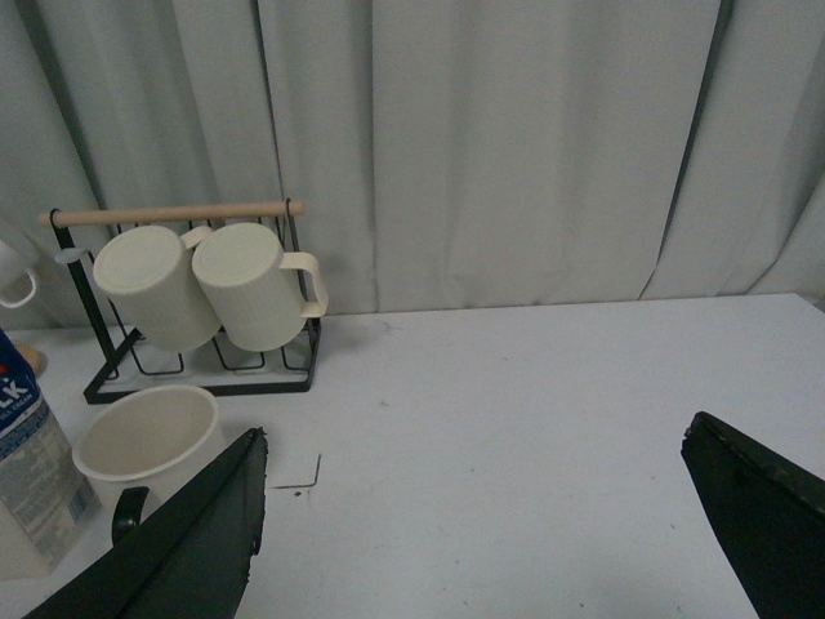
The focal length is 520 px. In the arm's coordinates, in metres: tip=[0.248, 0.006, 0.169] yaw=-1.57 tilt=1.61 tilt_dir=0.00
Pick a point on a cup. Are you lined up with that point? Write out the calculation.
Cup: pixel (245, 271)
Spot straight below the gripper: below the image
Offset right in the image: about -0.151 m
Offset up in the image: about 0.315 m
Image right, in the arm's axes = (cos(yaw), sin(yaw)) = (cos(-1.57), sin(-1.57)) = (0.001, -1.000)
Image up, in the arm's axes = (-sin(yaw), cos(yaw)) = (1.000, 0.001)
Move = offset right * image right + offset up * image up = -0.151 * (0.001, -1.000) + 0.315 * (1.000, 0.001) = (0.315, 0.151) m
Goal = tip + move = (0.248, 0.006) + (0.315, 0.151) = (0.563, 0.157) m
Distance to move = sqrt(0.315^2 + 0.151^2) = 0.349 m
Lined up (within 0.02 m)? 0.349 >= 0.02, so no
